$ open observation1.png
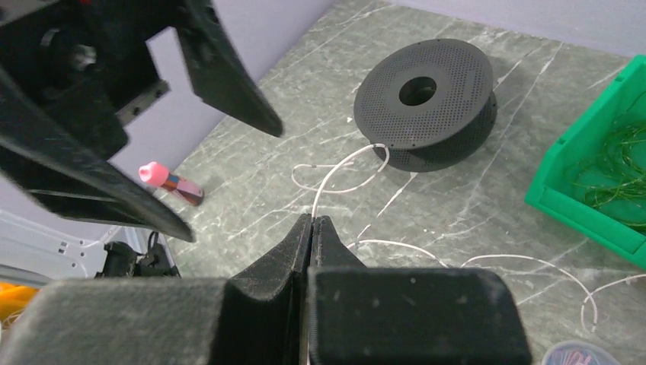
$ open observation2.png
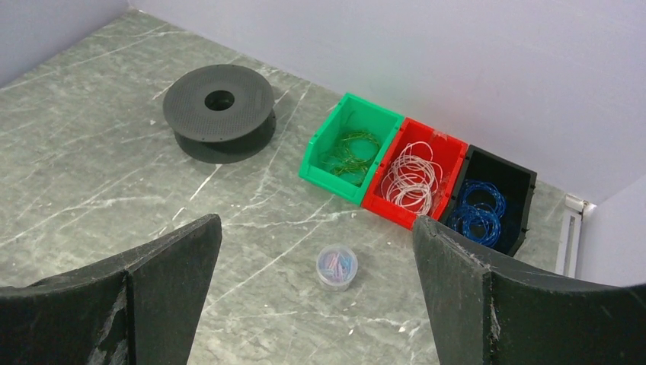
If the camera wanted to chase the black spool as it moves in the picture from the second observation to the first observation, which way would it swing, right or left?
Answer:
Right.
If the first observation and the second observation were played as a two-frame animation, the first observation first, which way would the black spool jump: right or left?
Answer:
Left.
